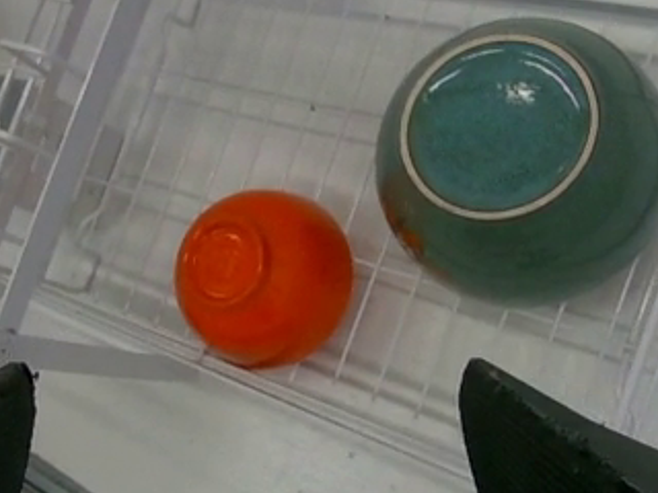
Prompt: I need the depth offset of pixel <360, 105> relative to pixel <391, 187>, please.
Response: about 0.122 m

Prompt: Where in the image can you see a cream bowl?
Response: no cream bowl visible

Prompt: The orange bowl is how far from the camera?
Response: about 0.435 m

Prompt: Let me know the depth of pixel <241, 491>.
Response: about 0.518 m

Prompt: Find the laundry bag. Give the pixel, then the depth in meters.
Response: not found

